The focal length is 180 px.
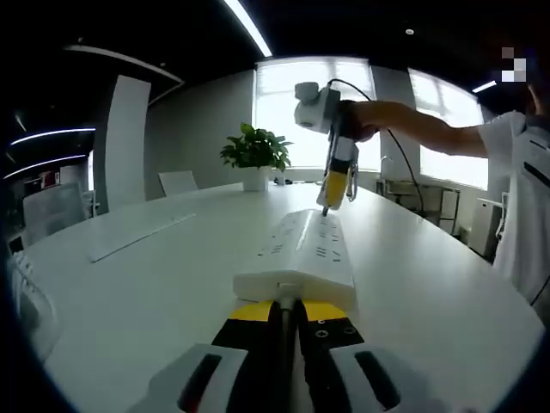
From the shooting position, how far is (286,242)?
162mm

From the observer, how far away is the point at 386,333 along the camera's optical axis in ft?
0.284

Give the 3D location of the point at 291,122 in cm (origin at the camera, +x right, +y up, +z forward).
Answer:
(14.1, 135.8, 240.4)

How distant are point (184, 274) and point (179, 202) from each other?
0.557m

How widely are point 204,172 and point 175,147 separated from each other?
0.762 metres

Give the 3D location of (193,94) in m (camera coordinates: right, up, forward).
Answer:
(-1.513, 2.089, 2.340)

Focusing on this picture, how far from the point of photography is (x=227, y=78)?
2.244m

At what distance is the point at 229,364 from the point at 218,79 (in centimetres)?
335.3

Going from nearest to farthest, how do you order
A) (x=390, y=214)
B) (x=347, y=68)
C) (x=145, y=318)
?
(x=145, y=318) < (x=390, y=214) < (x=347, y=68)

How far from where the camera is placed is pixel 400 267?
166 mm

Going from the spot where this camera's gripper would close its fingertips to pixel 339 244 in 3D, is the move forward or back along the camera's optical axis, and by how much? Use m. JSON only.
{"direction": "forward", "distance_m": 0.054}

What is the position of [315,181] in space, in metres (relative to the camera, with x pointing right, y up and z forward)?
(0.466, 0.483, 2.458)

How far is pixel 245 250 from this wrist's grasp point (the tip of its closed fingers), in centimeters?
10.8

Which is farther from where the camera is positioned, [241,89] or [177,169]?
[177,169]

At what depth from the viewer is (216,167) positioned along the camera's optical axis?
257.7 cm

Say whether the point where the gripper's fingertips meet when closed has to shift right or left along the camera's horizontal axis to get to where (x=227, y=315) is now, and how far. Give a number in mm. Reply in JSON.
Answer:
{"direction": "left", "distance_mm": 37}

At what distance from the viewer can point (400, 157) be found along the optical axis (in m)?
2.175

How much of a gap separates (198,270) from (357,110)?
1.041ft

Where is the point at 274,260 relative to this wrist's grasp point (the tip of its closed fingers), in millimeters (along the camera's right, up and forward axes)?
(-3, 18, 8)

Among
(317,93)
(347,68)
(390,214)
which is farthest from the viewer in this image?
(347,68)

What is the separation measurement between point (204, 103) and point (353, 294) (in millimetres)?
3219

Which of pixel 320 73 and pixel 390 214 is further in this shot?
pixel 320 73

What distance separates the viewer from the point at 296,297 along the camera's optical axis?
11.1 cm

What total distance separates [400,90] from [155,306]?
3.339 meters

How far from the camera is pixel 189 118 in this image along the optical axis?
95.96 inches

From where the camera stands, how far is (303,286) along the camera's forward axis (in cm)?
11.2

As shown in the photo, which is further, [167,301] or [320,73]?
[320,73]
